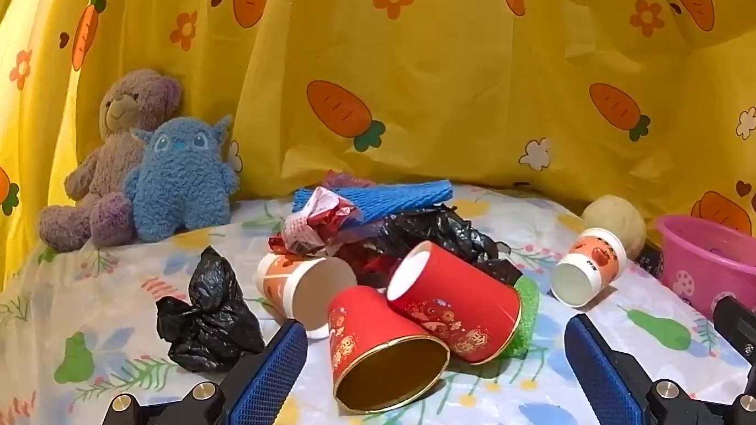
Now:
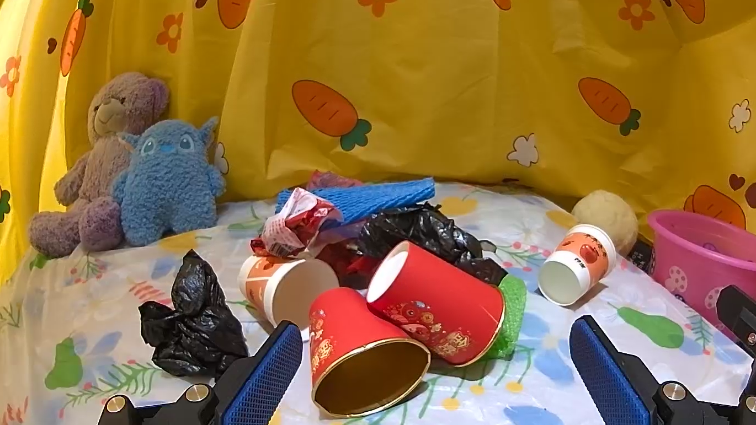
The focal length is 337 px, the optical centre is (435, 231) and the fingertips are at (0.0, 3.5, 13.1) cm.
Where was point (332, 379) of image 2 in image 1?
[353, 375]
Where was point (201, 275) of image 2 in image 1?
[220, 272]
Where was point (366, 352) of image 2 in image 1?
[387, 349]
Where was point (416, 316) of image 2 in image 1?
[437, 314]
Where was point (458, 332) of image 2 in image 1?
[476, 330]
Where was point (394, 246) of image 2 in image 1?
[414, 245]
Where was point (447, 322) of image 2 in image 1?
[466, 320]
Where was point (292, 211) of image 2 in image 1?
[314, 210]
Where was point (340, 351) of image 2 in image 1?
[362, 348]
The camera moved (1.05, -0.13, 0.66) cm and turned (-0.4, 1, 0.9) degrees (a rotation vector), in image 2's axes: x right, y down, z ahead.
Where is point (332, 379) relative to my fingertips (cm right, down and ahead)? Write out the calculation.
Same point in image 1: (353, 375)
Lens distortion: too large to triangulate
Depth by eye: about 20.9 cm
Right of the camera: about -7.2 cm
Down from the camera: about 10.2 cm
Offset = (right, down, depth) - fingertips = (-7.2, 10.2, 20.9) - (0.0, 3.5, 13.1) = (-7.2, 6.7, 7.8) cm
If I closed now, would that point be between the fingertips? no
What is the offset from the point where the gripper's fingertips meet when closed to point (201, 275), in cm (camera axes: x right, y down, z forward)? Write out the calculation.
Same point in image 1: (220, 272)
Lens distortion: too large to triangulate
Depth by eye: about 21.3 cm
Right of the camera: about -18.1 cm
Down from the camera: about 3.5 cm
Offset = (right, down, depth) - fingertips = (-18.1, 3.5, 21.3) - (0.0, 3.5, 13.1) = (-18.1, 0.0, 8.2) cm
If I closed now, would that point be between the fingertips? no
